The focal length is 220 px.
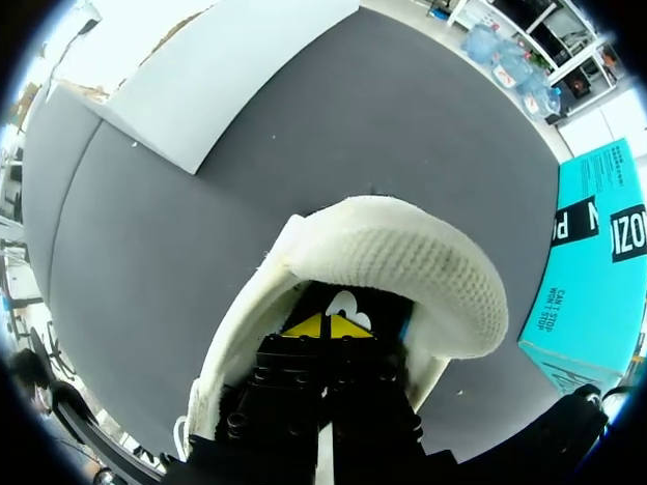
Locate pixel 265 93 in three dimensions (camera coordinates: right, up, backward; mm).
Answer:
(-48, 122, -146)

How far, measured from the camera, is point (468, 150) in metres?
0.155

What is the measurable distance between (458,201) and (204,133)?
204 mm

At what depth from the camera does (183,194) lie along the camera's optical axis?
14.0 centimetres

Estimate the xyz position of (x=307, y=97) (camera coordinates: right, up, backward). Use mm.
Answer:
(-13, 115, -148)

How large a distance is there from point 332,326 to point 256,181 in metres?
0.106

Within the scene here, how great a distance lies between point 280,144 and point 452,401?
0.274m

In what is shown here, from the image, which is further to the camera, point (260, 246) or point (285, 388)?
point (260, 246)

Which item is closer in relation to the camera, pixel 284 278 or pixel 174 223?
pixel 284 278

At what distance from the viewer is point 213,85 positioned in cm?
12.4

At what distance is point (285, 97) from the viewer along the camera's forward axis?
14.7 cm

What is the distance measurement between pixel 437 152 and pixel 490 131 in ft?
0.310

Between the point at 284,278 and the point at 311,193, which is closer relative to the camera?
the point at 284,278

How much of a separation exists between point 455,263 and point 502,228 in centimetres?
16.7

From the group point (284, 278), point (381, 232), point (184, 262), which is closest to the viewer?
point (381, 232)

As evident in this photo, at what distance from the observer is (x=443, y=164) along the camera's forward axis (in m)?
0.152

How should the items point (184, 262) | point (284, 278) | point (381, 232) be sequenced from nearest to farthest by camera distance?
point (381, 232) → point (284, 278) → point (184, 262)

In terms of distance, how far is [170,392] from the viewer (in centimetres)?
13.1

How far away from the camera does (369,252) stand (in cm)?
5.4

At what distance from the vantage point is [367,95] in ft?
0.497

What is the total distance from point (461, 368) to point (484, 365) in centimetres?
3.4

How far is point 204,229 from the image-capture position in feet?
0.459

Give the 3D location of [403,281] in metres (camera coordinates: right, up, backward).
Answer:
(0.021, -0.010, -0.055)
